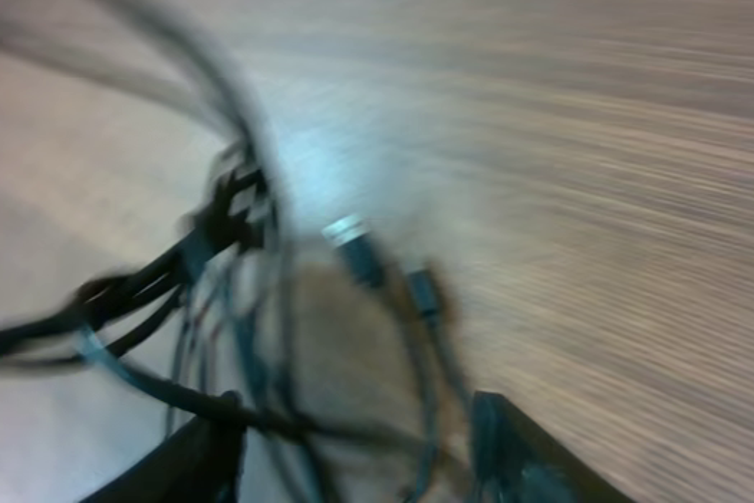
- How far sideways must you move the gripper to be aligned with the silvery-tipped plug at (348,233), in millimeters? Leave out the unit. Use signs: + is right.
= -9
- How far forward must the end effector still travel before its fingertips draw level with the silvery-tipped plug at (348,233), in millimeters? Leave out the unit.
= 121
